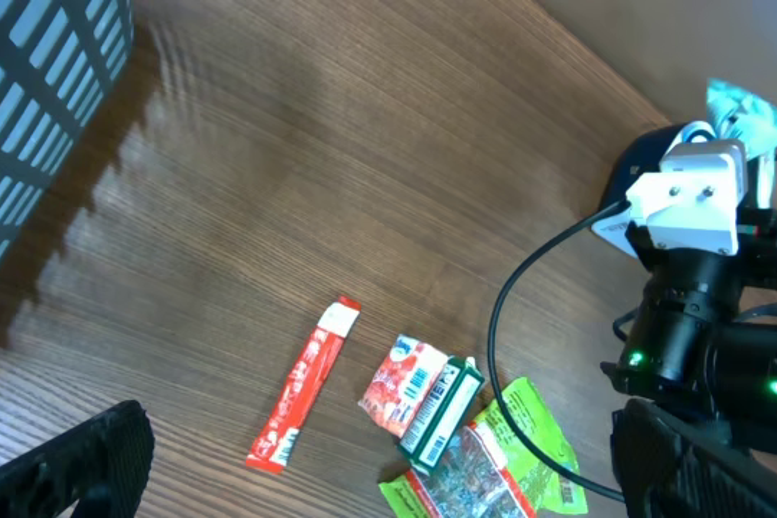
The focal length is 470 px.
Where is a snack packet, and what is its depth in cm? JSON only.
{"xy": [407, 373], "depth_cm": 36.8}
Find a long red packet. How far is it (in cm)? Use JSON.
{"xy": [271, 452], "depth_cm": 37.3}
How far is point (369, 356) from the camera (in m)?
0.41
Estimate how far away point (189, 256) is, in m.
0.36
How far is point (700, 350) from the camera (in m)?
0.30
